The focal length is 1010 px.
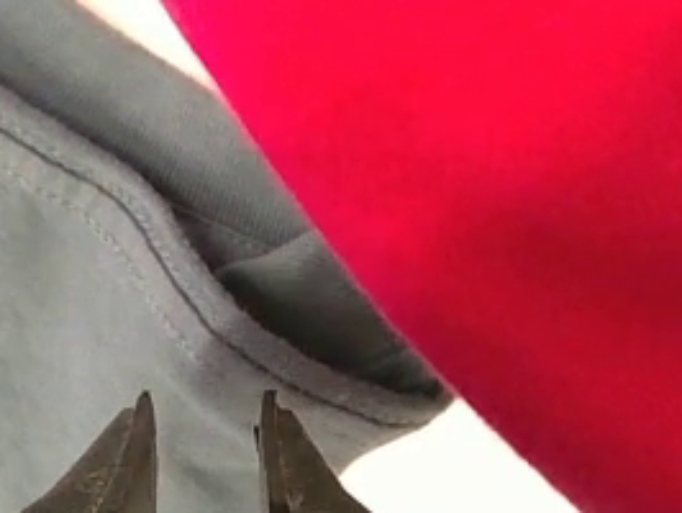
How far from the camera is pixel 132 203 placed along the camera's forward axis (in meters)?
0.17

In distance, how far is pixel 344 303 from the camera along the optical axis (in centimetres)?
17.2

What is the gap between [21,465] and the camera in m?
0.19

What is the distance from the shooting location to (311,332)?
174 millimetres

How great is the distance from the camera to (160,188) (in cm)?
17.4

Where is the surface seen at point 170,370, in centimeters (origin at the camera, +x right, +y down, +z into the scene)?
(-3.0, 2.0, 17.3)

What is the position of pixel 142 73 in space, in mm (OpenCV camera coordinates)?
(-34, -31, 169)

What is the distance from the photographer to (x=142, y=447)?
0.14 m

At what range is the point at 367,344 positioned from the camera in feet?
0.57

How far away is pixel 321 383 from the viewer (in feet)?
0.55

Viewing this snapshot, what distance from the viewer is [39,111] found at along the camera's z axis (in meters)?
0.17

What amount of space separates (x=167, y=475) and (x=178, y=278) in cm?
4.1

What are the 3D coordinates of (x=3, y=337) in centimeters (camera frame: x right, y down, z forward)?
(-6.4, 1.5, 18.6)

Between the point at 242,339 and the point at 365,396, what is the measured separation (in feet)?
0.07

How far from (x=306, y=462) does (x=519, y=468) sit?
0.218ft
